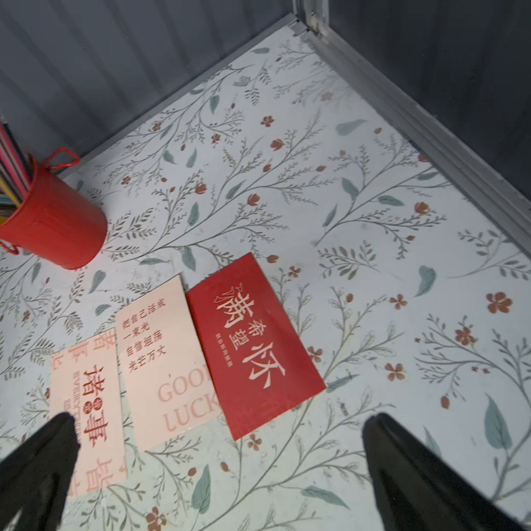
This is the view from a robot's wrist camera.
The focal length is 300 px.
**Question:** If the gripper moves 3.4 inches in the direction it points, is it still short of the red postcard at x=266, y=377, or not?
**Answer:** yep

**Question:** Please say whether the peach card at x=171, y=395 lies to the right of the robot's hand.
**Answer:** nope

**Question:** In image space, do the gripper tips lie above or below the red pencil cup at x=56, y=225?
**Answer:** below

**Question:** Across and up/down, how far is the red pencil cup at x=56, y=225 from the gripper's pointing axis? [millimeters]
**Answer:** left 195 millimeters, then down 31 millimeters

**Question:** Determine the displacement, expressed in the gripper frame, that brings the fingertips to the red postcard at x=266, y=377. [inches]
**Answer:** right 1.4 inches, then down 4.8 inches, then forward 5.4 inches

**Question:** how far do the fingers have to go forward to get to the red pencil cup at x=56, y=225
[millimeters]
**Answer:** 258 millimeters

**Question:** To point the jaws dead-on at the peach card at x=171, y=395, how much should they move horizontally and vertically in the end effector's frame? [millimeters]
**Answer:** left 54 millimeters, then down 156 millimeters

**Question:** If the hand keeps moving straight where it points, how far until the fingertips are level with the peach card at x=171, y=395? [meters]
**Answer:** 0.146 meters

